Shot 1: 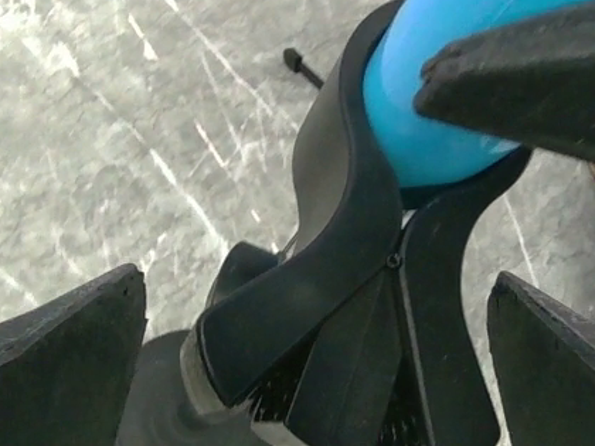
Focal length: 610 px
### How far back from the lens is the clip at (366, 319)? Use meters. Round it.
0.11 m

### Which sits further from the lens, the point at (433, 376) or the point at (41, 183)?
the point at (41, 183)

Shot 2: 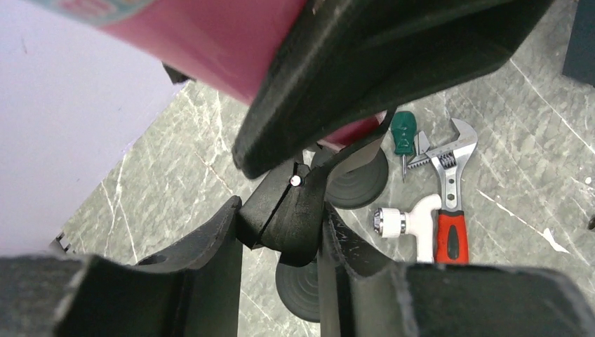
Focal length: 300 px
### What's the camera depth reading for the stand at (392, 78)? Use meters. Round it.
0.08 m

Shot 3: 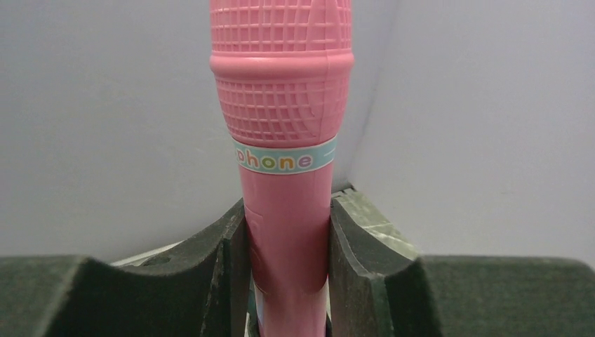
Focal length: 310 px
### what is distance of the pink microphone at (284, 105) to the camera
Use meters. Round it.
0.09 m

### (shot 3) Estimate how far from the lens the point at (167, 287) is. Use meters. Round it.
0.06 m

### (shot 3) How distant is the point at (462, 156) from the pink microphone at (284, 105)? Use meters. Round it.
0.50 m

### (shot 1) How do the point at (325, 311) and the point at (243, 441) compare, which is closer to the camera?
the point at (325, 311)

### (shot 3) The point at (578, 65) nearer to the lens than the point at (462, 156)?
yes

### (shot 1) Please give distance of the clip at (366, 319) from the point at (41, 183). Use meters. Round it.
0.37 m

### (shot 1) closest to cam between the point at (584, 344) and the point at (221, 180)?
the point at (584, 344)

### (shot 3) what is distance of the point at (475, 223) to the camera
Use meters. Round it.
0.51 m

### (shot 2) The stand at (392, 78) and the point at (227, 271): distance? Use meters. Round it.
0.08 m

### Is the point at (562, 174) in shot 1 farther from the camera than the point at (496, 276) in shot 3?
yes

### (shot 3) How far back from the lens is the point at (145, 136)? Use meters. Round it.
0.45 m

